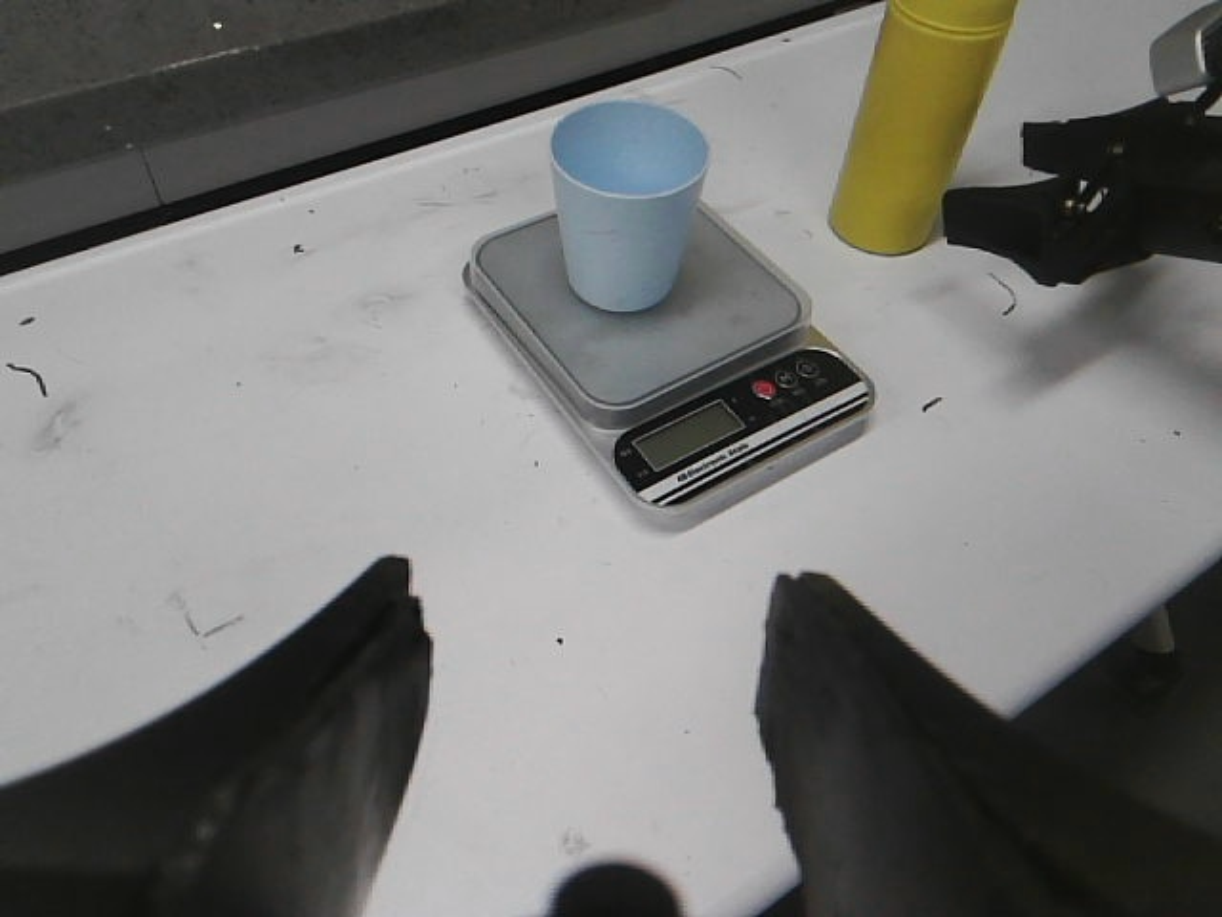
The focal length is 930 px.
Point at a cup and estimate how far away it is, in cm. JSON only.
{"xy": [631, 161], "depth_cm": 46.7}
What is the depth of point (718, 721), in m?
0.38
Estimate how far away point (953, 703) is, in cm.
8.5
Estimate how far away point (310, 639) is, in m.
0.09
